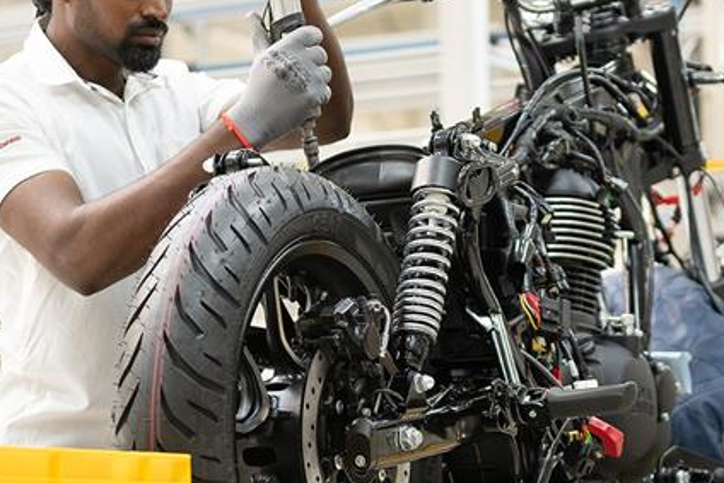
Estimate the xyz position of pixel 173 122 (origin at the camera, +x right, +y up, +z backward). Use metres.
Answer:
(-0.30, 0.19, -3.20)

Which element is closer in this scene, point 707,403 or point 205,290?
point 205,290

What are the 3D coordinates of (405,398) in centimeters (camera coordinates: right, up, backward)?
(6, -20, -257)

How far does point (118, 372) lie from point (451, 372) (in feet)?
2.08

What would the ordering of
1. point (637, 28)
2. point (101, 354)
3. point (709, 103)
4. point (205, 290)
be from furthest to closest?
point (709, 103)
point (637, 28)
point (101, 354)
point (205, 290)

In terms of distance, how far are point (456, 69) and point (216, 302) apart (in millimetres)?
2861

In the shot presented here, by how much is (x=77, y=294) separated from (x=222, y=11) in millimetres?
5125

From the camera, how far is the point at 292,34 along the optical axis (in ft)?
8.87

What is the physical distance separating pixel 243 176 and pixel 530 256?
0.57 metres

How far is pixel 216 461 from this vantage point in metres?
2.31

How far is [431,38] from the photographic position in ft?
24.0

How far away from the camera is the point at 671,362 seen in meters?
3.36

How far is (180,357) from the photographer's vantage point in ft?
7.60

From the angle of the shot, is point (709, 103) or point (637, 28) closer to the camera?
point (637, 28)

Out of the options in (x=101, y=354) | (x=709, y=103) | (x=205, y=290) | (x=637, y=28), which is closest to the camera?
(x=205, y=290)

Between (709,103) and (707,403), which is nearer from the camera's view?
(707,403)

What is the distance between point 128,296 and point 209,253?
591 mm

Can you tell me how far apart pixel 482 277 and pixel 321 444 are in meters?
0.42

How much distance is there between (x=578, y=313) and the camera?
306cm

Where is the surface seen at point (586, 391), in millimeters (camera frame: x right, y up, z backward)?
(316, -212, -2775)

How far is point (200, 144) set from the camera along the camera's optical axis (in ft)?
8.89

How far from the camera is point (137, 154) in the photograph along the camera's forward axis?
122 inches

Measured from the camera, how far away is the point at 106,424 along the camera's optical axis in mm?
2864
